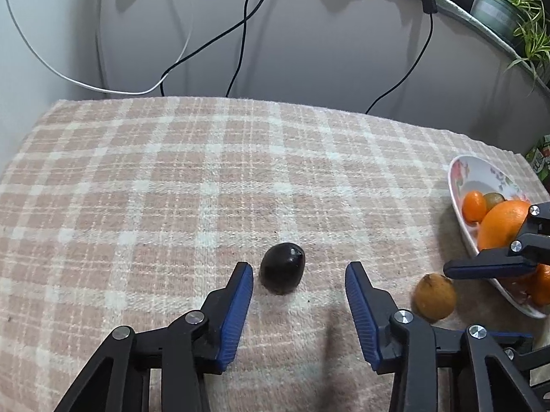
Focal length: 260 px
(1) If I want a cropped picture showing the orange at (474,206) without the dark fruit at (282,267), should I cut from the right or left side?
Solution: Left
(2) A point further along the ray from the orange at (474,206) past the dark fruit at (282,267) lies on which side of the dark fruit at (282,267), right or left?
Solution: Left
(3) Would a small pan to the right move the plate at (470,173) closer to the edge of the picture?
Solution: No
